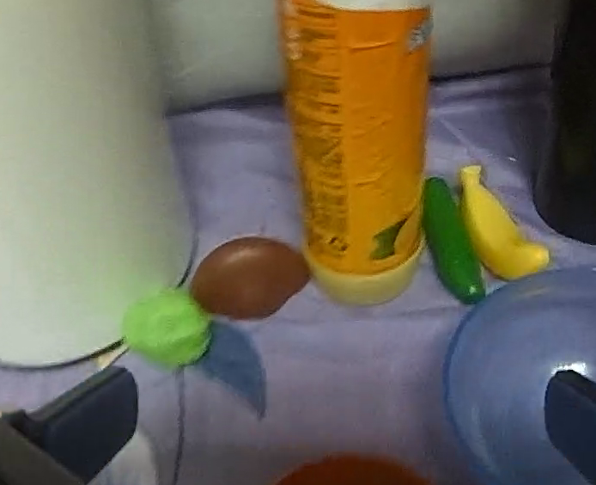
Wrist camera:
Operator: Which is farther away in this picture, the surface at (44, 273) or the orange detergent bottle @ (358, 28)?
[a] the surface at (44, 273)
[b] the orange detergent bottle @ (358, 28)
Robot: a
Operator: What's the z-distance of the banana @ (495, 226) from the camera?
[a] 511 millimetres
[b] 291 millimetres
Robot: b
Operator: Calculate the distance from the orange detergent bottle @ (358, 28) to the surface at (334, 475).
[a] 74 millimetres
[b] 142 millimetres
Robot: b
